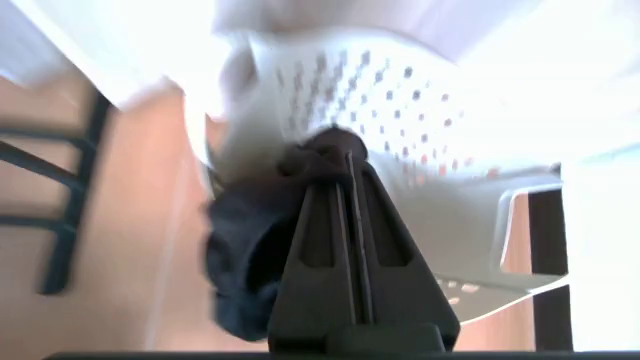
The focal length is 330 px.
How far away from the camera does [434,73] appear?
49.6 centimetres

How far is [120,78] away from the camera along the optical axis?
601mm

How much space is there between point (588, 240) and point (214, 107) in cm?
83.0

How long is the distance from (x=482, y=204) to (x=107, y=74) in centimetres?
67.3

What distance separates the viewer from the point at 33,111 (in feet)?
2.147

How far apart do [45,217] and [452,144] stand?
0.757 m

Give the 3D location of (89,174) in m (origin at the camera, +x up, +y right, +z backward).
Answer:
(0.011, -0.448, -0.634)

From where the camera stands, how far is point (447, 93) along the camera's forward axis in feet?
1.674

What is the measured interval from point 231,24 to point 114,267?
495mm

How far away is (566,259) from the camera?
0.725m

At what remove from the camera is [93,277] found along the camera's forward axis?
23.82 inches

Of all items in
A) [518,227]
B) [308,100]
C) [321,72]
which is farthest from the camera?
[518,227]

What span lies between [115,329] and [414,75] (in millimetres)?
685

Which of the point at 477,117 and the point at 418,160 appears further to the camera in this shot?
the point at 418,160

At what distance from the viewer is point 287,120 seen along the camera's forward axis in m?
0.593

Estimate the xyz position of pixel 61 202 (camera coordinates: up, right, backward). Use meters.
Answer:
(-0.043, -0.496, -0.624)

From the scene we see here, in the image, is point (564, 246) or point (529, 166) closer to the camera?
point (529, 166)

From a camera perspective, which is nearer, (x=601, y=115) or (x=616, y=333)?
(x=601, y=115)

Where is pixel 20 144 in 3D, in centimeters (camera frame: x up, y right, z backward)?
(7.0, -58.5, -63.4)

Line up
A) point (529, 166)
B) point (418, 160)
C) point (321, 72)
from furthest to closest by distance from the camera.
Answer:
point (418, 160) > point (321, 72) > point (529, 166)

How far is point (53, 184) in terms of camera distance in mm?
630

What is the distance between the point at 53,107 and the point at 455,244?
32.15 inches

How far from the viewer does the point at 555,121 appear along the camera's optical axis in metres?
0.569
